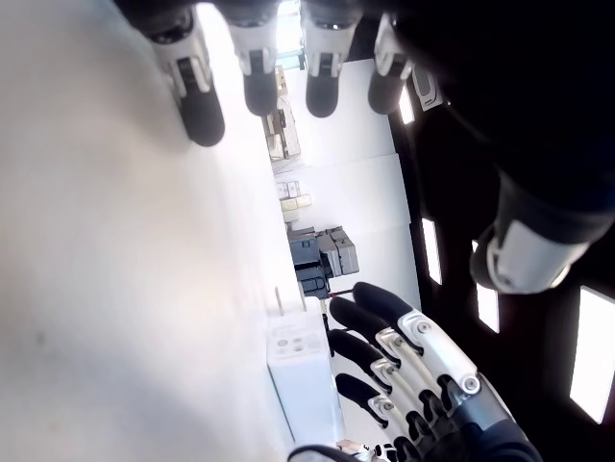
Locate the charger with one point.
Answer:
(303,370)

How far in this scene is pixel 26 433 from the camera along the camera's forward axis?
3.9cm
